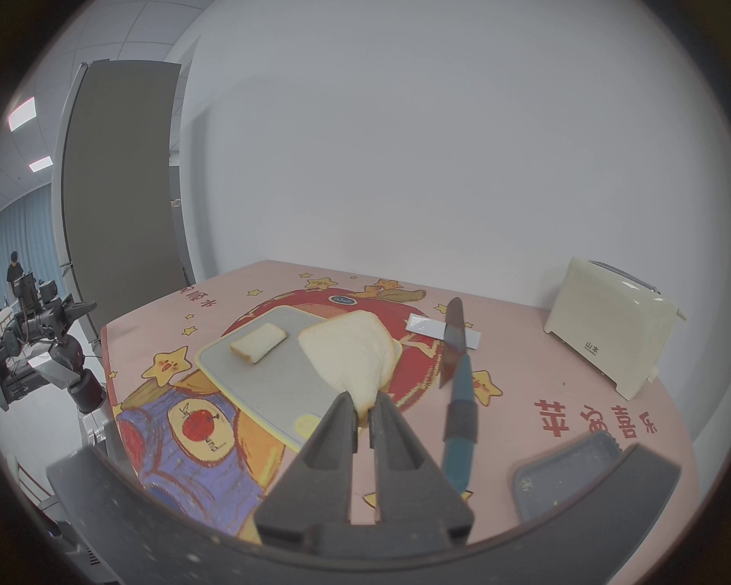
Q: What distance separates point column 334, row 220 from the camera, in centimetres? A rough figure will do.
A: Around 57 centimetres.
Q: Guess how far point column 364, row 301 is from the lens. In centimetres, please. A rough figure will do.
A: 44 centimetres or so.
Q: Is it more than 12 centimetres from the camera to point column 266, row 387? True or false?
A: True.
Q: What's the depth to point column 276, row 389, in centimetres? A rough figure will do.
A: About 21 centimetres from the camera.
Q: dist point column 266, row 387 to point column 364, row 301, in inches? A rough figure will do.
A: Around 11 inches, point to point.
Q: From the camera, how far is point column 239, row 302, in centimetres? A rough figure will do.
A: Maybe 41 centimetres.
